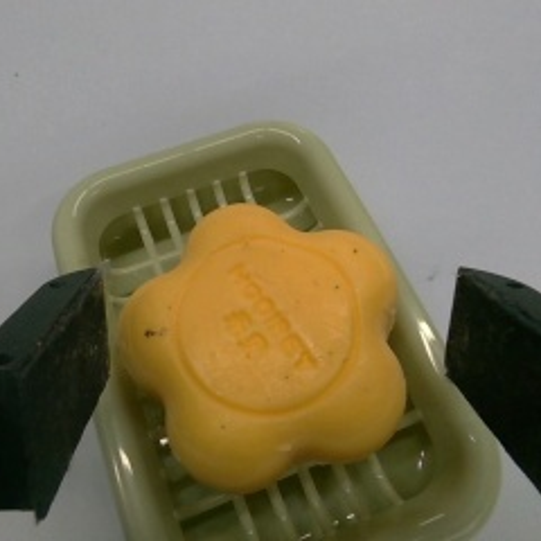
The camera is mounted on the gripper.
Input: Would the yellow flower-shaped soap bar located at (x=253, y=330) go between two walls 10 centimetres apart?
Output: Yep
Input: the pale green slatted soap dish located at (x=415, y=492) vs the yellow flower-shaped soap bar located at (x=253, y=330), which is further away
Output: The pale green slatted soap dish
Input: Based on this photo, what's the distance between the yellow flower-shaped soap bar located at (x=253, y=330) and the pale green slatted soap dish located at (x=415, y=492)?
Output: 0.060 metres
